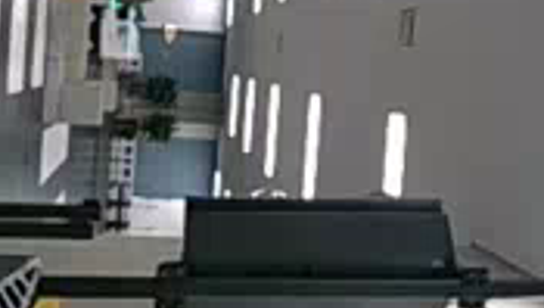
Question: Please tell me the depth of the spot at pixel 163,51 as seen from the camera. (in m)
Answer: 12.418 m, roughly.

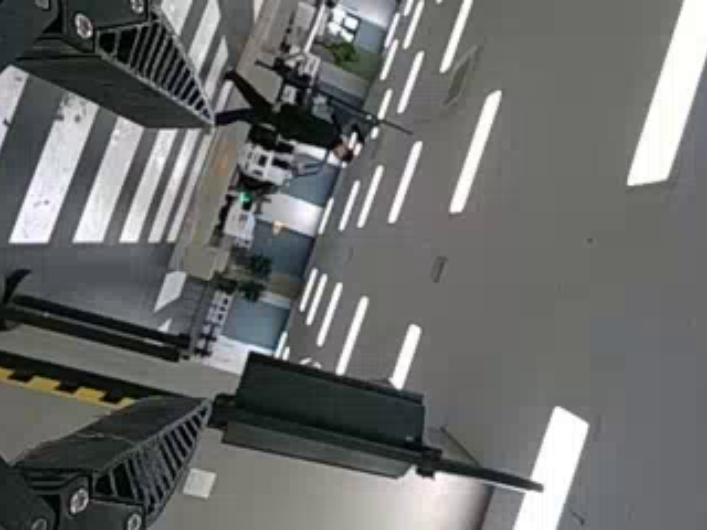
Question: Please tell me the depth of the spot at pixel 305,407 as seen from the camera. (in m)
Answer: 1.734 m, roughly.

